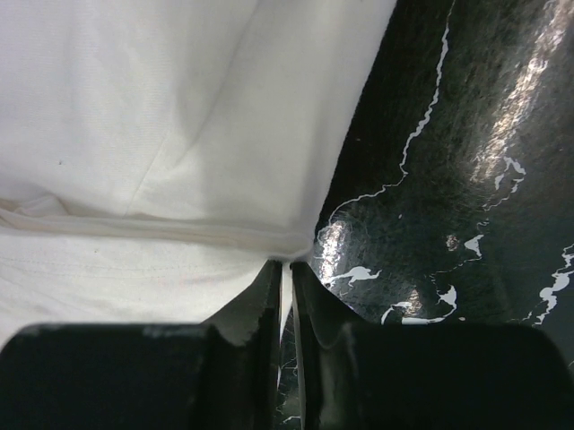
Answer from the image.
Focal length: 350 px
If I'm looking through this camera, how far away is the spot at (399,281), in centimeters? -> 15.3 centimetres
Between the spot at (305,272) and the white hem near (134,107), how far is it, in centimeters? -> 7.9 centimetres
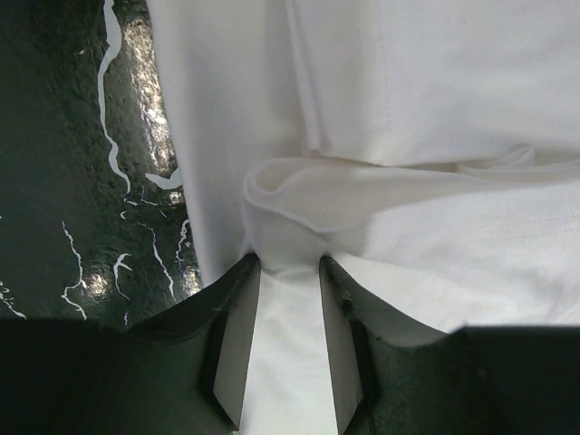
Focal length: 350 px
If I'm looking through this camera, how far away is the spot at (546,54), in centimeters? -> 10.5 centimetres
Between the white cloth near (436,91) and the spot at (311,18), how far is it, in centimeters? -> 4.4 centimetres
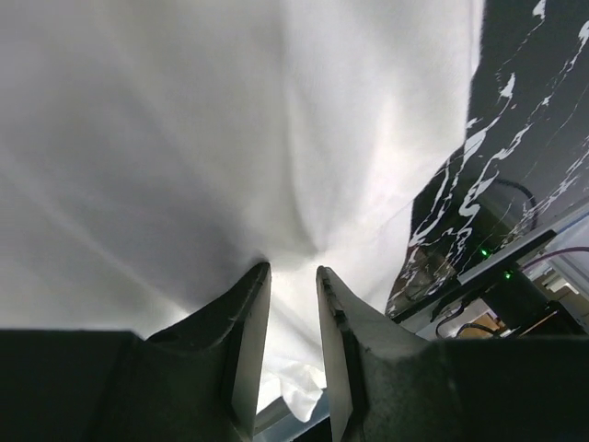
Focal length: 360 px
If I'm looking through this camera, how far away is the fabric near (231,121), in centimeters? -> 9.1 centimetres
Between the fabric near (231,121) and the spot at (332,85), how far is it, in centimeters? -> 2.9 centimetres
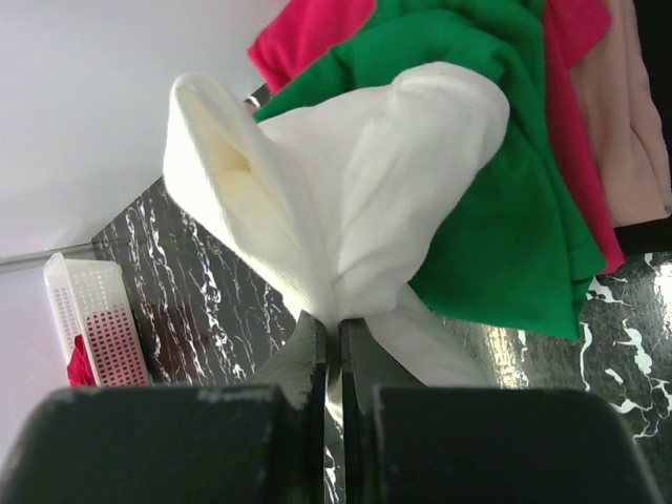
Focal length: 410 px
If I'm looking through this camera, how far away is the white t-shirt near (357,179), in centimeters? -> 12.4 centimetres
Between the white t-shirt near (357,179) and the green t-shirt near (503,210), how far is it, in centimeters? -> 11.6 centimetres
